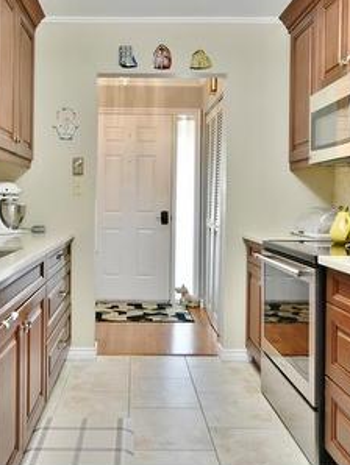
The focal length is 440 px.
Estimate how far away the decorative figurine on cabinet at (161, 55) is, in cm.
323.8
